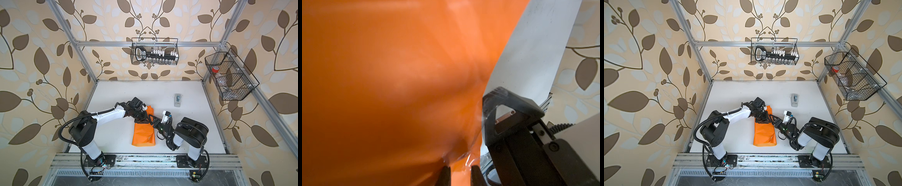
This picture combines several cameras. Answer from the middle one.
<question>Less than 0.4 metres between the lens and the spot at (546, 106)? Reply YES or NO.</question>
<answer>NO</answer>
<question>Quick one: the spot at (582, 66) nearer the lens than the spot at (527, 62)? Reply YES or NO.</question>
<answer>NO</answer>
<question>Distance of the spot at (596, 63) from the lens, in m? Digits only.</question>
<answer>0.403</answer>
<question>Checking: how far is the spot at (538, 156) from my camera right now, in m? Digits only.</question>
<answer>0.107</answer>
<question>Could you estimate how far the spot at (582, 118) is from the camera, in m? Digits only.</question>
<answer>0.471</answer>
